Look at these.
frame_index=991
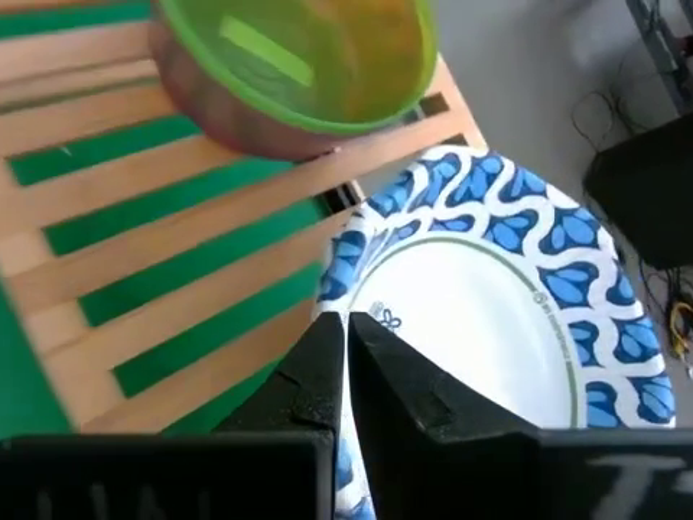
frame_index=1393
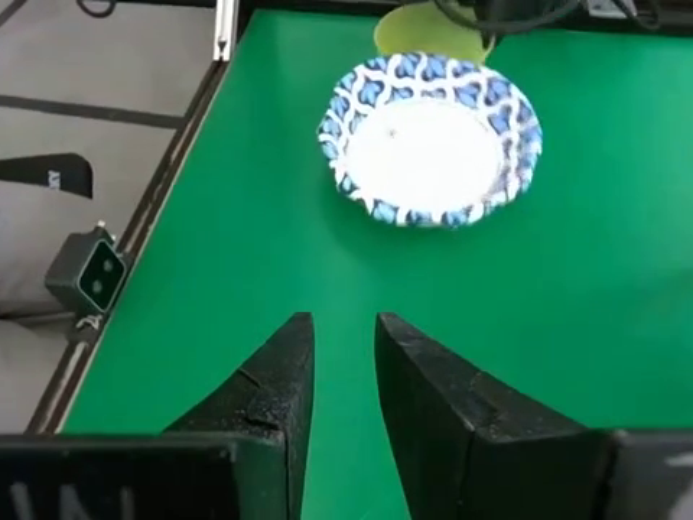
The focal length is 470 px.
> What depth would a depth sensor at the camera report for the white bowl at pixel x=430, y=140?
43.6 centimeters
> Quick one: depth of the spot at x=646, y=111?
47.8 centimeters
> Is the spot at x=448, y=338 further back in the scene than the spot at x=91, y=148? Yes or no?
no
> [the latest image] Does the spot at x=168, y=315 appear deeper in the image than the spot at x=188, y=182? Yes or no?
no
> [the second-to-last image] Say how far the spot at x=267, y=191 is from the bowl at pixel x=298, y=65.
5.5 centimeters
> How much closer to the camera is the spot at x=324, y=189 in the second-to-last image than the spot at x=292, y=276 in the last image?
14.8 centimeters
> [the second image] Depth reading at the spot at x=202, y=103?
47.6 centimeters
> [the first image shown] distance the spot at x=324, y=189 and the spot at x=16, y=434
24.4 centimeters
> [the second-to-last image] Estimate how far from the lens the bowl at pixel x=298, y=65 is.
19.8 centimeters
